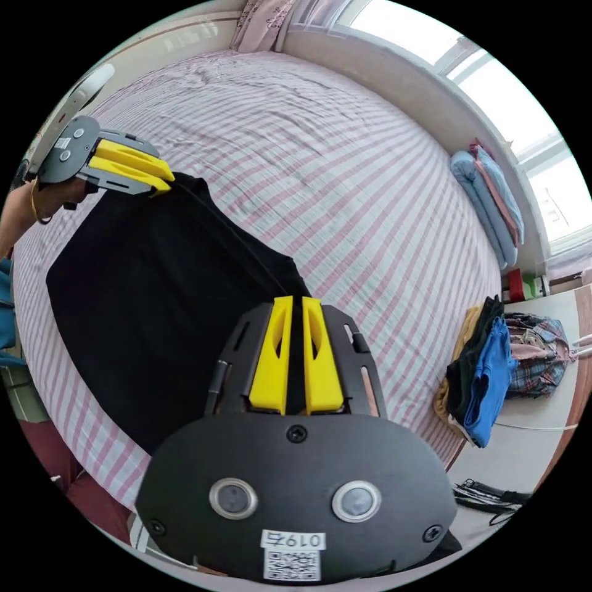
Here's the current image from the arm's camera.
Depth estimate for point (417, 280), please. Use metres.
0.320
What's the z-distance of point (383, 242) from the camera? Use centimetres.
30.5
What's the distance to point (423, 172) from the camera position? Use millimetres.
403
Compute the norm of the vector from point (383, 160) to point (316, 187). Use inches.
11.2
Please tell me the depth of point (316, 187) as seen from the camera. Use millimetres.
282
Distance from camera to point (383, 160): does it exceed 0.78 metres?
no
